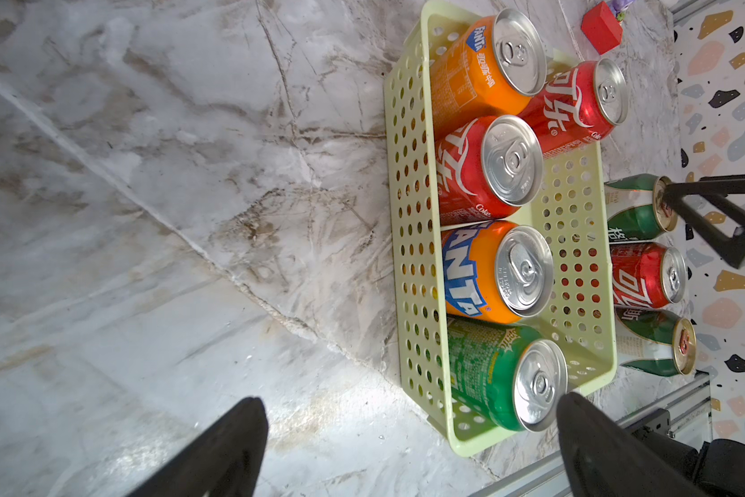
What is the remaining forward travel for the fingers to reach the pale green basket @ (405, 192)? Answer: 17.1 centimetres
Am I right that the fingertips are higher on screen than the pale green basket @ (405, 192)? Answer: no
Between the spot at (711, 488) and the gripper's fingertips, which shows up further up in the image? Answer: the gripper's fingertips
